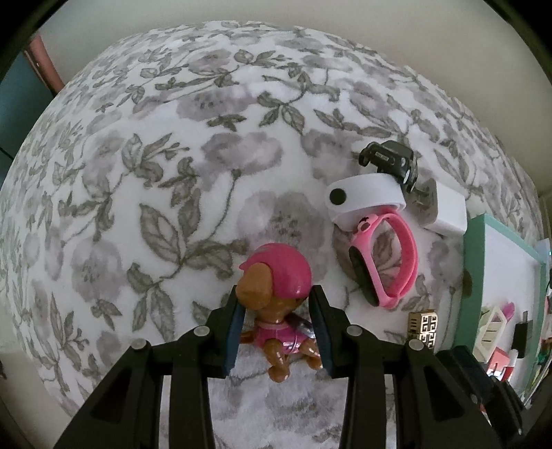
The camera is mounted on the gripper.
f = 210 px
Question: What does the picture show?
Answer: A black gripper reaches over a pink and tan toy figure on a leaf-patterned cloth, with a few small objects and a green-rimmed container to the right.

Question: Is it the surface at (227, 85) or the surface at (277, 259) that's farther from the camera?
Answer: The more distant is the surface at (227, 85).

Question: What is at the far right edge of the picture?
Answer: It's a green-rimmed container with assorted small items inside.

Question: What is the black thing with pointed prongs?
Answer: It looks like the robot's or hand-held gripper, with its fingers reaching into view.

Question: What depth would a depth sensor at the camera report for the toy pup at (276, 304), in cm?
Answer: Looks like 9.5 centimeters.

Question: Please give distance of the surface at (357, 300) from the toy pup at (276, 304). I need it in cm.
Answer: That's roughly 7.1 centimeters.

